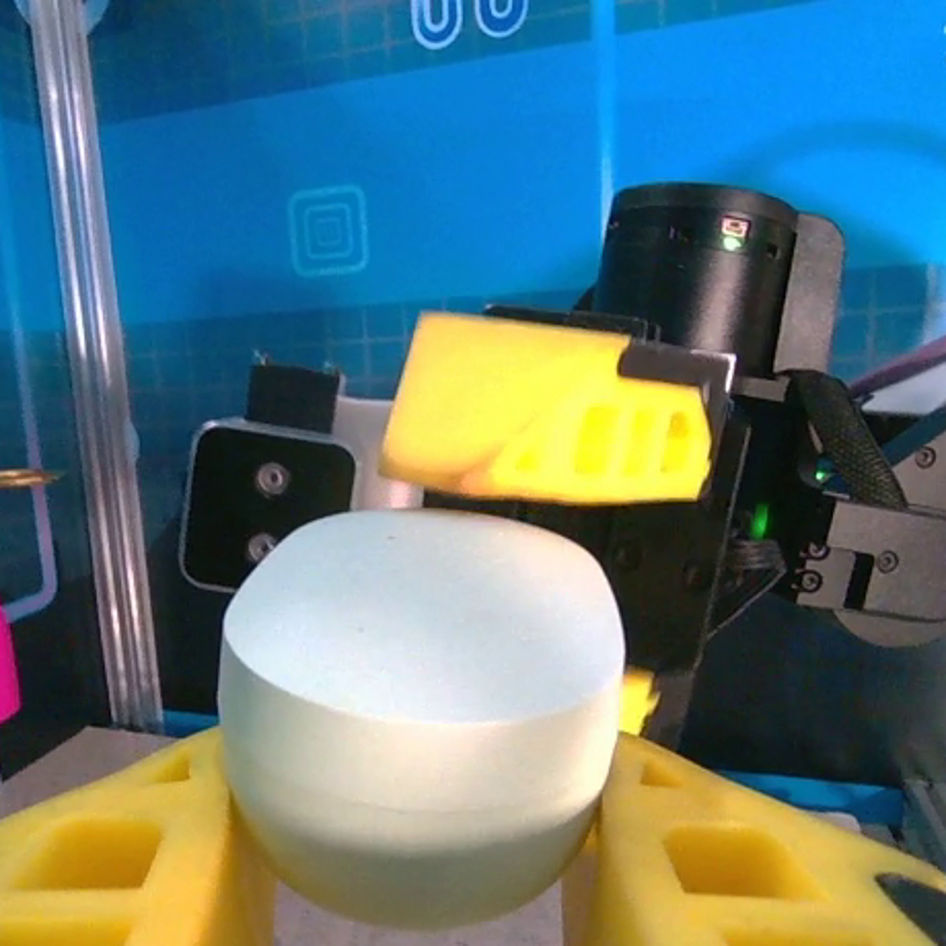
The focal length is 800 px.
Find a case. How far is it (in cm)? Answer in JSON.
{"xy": [414, 679], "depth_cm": 6.7}
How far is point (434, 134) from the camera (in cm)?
67.4
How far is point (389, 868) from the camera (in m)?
0.066
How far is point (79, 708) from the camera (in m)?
0.812
